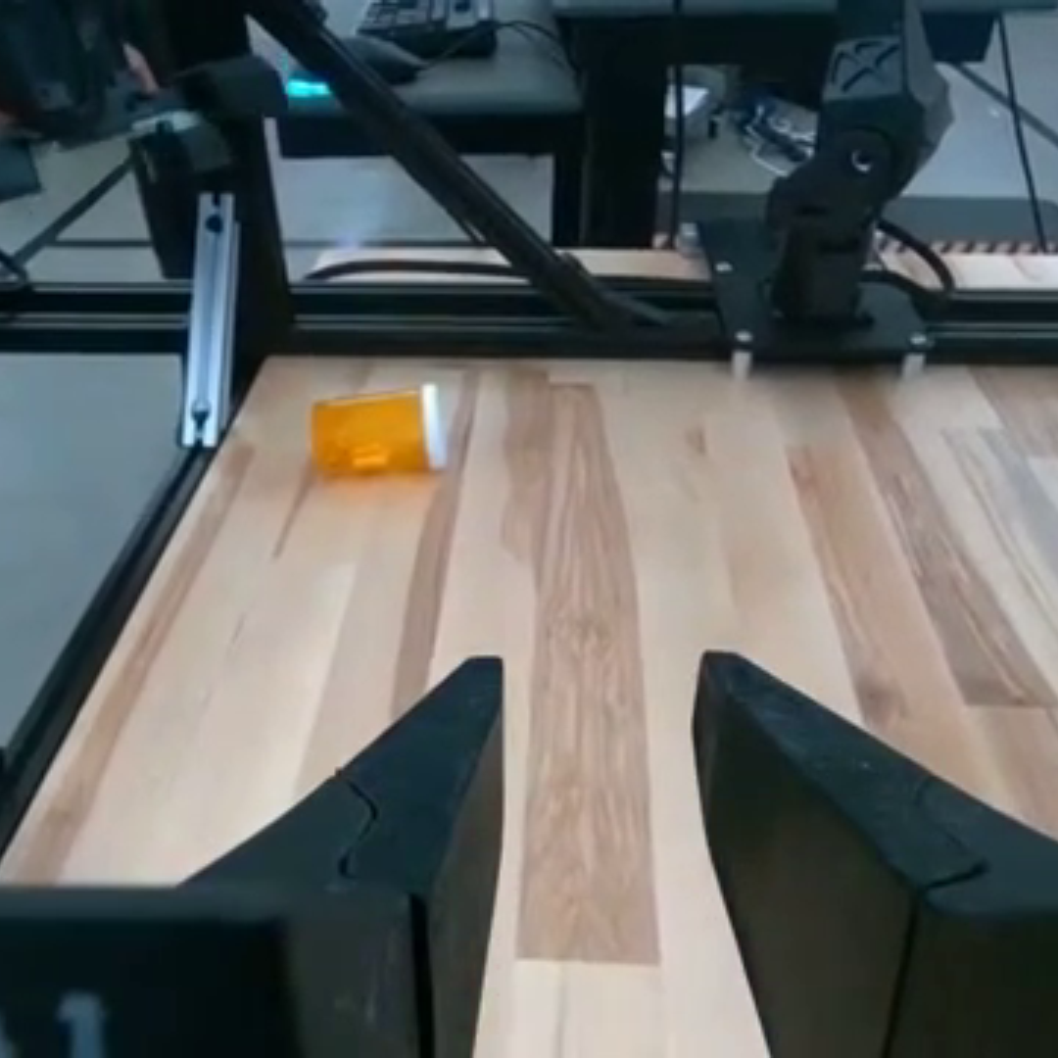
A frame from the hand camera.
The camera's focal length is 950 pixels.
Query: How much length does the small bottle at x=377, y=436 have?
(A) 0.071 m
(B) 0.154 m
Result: (A)
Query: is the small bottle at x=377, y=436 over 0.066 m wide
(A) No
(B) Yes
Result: (A)
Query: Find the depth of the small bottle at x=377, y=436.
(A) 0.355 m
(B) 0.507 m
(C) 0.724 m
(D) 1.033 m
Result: (B)
